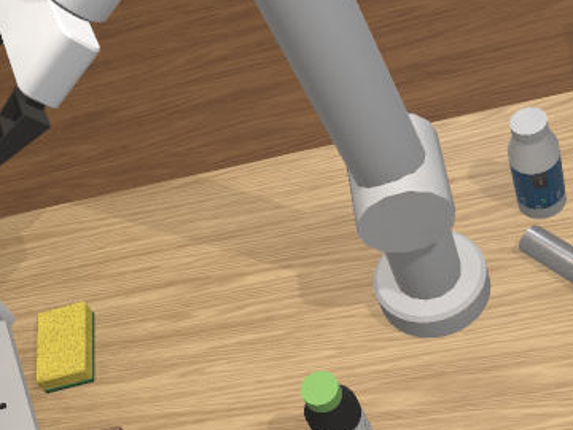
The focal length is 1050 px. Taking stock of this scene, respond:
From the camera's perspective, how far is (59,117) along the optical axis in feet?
7.33

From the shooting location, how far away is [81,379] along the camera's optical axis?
1021 millimetres

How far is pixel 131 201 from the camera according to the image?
1.16 metres

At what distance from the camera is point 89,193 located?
2067mm

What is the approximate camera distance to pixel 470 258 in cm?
94.8

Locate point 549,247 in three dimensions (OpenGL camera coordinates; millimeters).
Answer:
(226, -29, -943)

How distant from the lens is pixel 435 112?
192.7cm

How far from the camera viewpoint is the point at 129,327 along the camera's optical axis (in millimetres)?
1057

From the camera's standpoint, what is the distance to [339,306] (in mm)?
999

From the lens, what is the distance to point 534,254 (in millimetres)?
954
